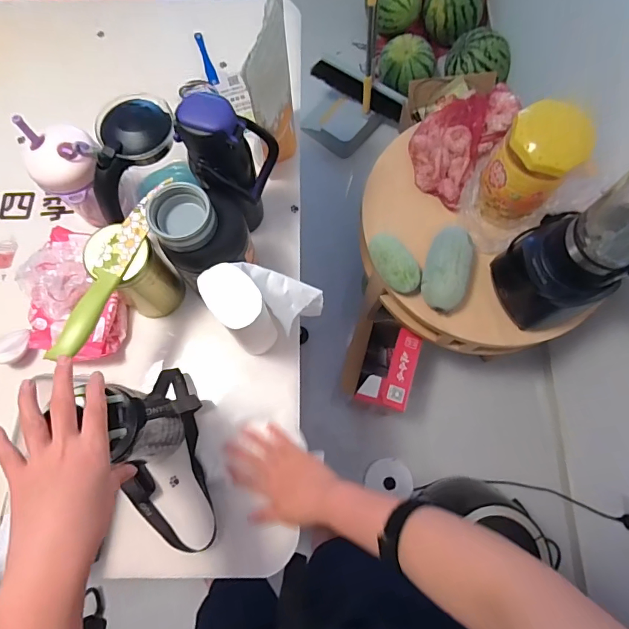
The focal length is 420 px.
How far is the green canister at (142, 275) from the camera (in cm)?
58.8
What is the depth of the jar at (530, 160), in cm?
86.8
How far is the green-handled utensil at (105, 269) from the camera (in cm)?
50.6
